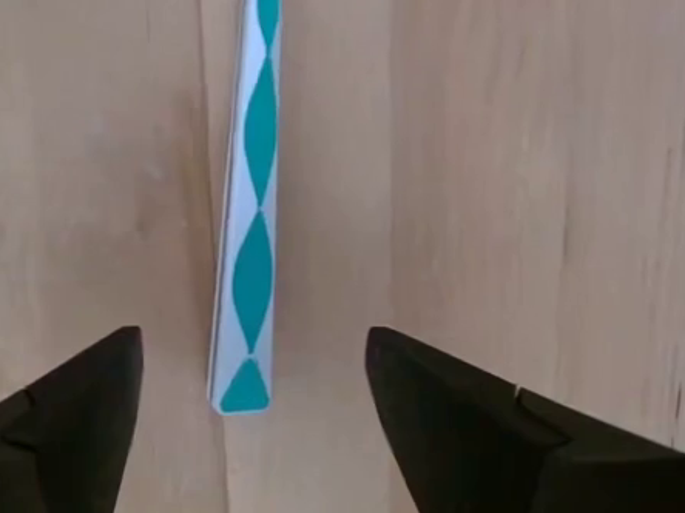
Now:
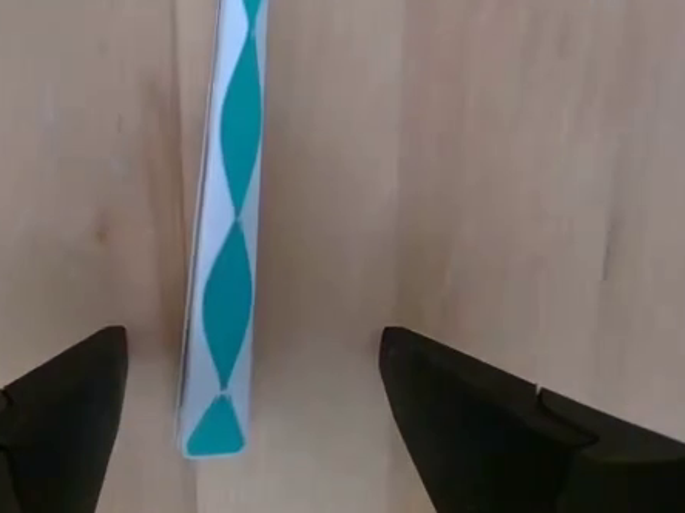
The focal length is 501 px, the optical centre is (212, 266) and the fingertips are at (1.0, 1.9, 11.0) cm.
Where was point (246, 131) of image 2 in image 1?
[264, 136]
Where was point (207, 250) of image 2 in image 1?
[235, 235]
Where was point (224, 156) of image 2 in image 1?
[247, 156]
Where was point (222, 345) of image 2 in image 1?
[249, 316]
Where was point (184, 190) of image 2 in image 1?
[212, 193]
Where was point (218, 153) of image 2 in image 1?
[242, 153]
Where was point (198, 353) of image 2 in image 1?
[228, 323]
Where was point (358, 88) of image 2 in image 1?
[356, 101]
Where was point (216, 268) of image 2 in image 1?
[243, 251]
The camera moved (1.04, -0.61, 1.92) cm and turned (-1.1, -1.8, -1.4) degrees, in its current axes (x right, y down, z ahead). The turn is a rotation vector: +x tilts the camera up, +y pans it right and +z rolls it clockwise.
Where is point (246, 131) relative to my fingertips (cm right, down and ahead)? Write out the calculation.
Same point in image 1: (264, 136)
Lens distortion: small
Corrected for the turn = (264, 136) rotated by (1.1, 1.8, 1.4) degrees = (284, 127)
Disparity in x = 284 − 246 = 38 px
Pixels from centre = 284 − 212 = 72 px
Depth = (focal length × move right − pixels from centre × move ahead) / disparity = (501 × 1.04 − 72 × 1.92) / 38 = (521.04 − 138.24) / 38 = 382.8 / 38 = 10.1 cm
Right of the camera = (x − centre x) × depth / focal length = (246 − 212) × 10.1 / 501 = 0.7 cm
Down from the camera = (y − centre y) × depth / focal length = (131 − 266) × 10.1 / 501 = -2.7 cm
Offset = (right, down, depth) − fingertips = (0.7, -2.7, 10.1) − (1.0, 1.9, 11.0) = (-0.3, -4.6, -0.9) cm
Between the fingers? no
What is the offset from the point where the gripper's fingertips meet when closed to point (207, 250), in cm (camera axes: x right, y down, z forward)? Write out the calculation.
Same point in image 1: (235, 235)
Lens distortion: small
Corrected for the turn = (235, 235) rotated by (1.1, 1.8, 1.4) degrees = (252, 226)
Disparity in x = 252 − 207 = 45 px
Pixels from centre = 252 − 212 = 40 px
Depth = (focal length × move right − pixels from centre × move ahead) / disparity = (501 × 1.04 − 40 × 1.92) / 45 = (521.04 − 76.8) / 45 = 444.24 / 45 = 9.9 cm
Right of the camera = (x − centre x) × depth / focal length = (207 − 212) × 9.9 / 501 = -0.1 cm
Down from the camera = (y − centre y) × depth / focal length = (250 − 266) × 9.9 / 501 = -0.3 cm
Offset = (right, down, depth) − fingertips = (-0.1, -0.3, 9.9) − (1.0, 1.9, 11.0) = (-1.1, -2.2, -1.1) cm
Between the fingers? no
